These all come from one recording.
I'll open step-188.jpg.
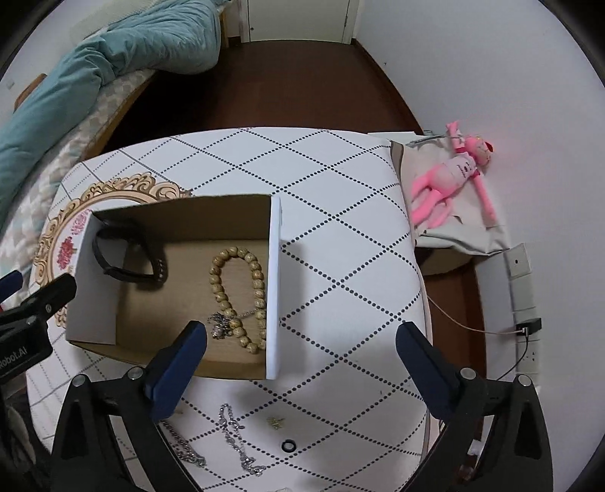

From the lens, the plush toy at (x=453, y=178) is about 20.5 in away.
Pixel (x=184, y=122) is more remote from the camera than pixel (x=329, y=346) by 27.4 in.
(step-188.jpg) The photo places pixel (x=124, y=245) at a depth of 7.8 in.
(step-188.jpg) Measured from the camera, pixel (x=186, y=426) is 6.1 in away.
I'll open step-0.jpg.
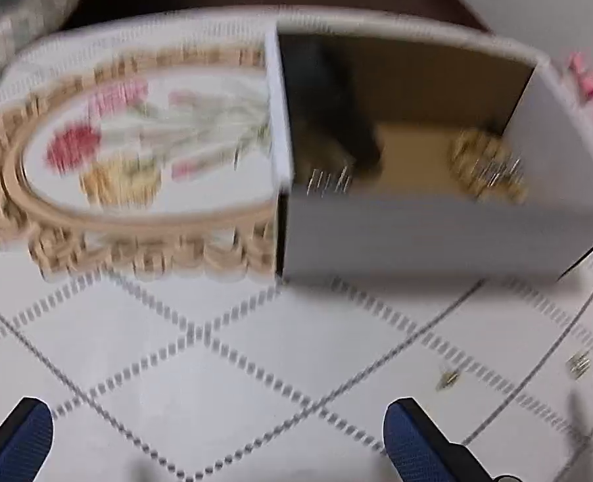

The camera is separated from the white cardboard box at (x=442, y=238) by 6.6 in.
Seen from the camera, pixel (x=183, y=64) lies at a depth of 11.4 in.
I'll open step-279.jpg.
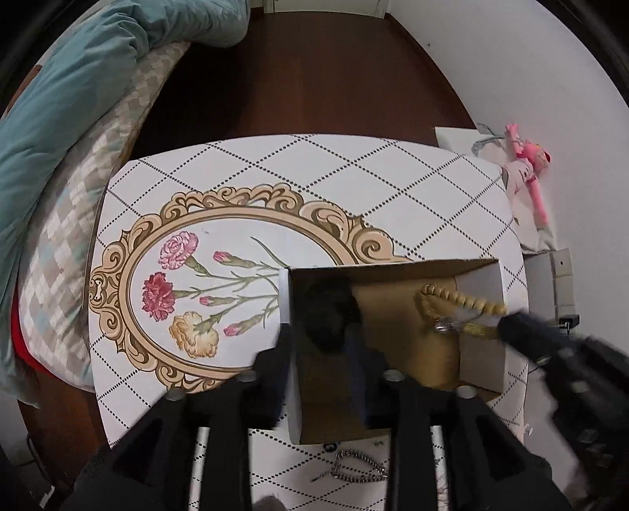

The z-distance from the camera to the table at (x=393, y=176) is 9.6 in.
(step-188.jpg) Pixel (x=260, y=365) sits 6.6 in from the camera.
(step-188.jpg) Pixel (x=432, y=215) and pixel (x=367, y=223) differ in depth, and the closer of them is pixel (x=367, y=223).
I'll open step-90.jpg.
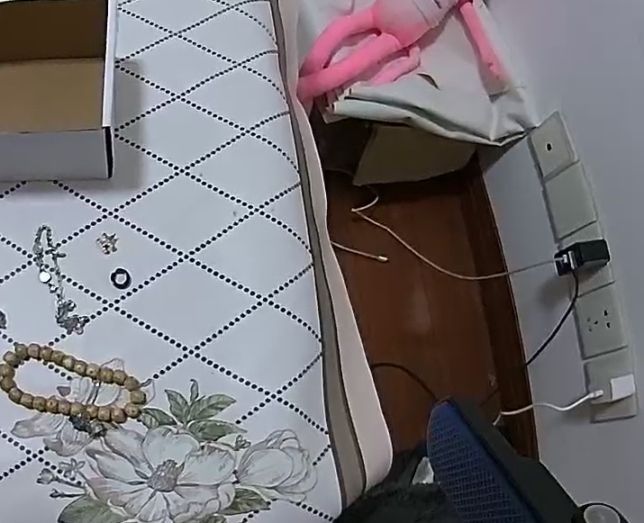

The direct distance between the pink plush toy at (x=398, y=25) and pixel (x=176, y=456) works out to 29.4 in.
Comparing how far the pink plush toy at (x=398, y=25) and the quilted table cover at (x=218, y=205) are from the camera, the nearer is the quilted table cover.
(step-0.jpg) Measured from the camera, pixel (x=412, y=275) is 7.8 in away.
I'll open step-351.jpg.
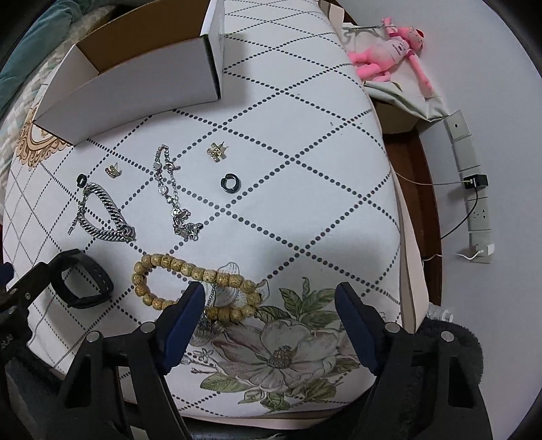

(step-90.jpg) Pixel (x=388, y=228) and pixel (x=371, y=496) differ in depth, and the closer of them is pixel (x=371, y=496).
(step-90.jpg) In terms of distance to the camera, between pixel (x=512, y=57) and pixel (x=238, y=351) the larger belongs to pixel (x=512, y=57).
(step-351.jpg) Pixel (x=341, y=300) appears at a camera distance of 3.8 in.
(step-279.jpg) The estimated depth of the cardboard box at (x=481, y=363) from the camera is 6.8 in.
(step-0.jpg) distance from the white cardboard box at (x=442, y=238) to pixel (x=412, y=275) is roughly 1.4 in
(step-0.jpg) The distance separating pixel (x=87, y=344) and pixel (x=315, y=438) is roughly 4.6 in.
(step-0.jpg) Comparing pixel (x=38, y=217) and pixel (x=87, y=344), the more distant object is pixel (x=38, y=217).
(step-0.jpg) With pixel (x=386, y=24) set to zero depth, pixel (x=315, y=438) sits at -7.2 in.
